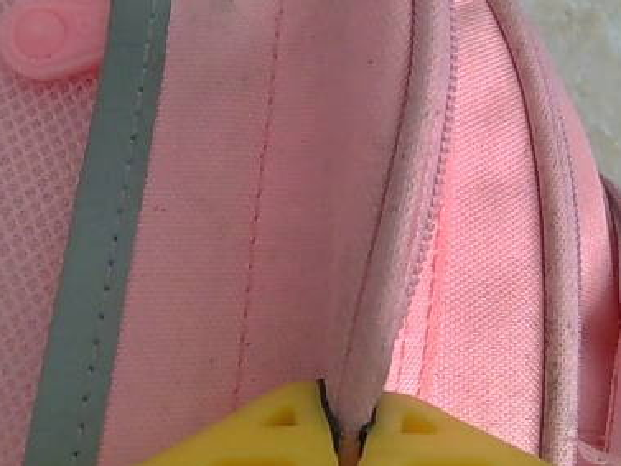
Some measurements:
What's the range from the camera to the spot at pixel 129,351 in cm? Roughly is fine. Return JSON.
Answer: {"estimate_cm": 10}
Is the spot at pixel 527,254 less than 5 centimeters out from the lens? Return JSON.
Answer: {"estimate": false}
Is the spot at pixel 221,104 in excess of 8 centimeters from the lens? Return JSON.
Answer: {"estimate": true}
